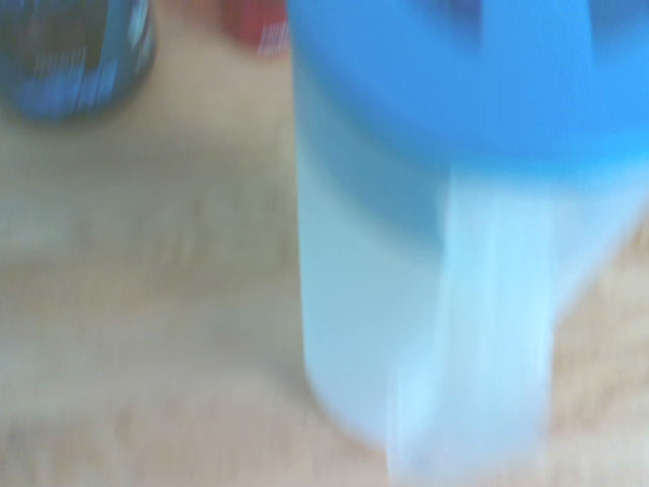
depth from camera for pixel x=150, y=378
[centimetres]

33.4 centimeters

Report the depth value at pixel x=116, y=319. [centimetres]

35.1 centimeters

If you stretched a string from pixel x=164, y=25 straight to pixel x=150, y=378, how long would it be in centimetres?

28.3 centimeters

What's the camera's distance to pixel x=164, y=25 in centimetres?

48.1 centimeters

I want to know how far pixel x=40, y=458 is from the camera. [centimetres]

30.9 centimeters

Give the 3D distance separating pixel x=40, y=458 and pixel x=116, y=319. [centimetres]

8.0 centimeters

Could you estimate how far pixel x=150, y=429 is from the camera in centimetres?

32.0 centimeters

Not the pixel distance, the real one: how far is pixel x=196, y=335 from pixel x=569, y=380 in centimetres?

22.1 centimeters

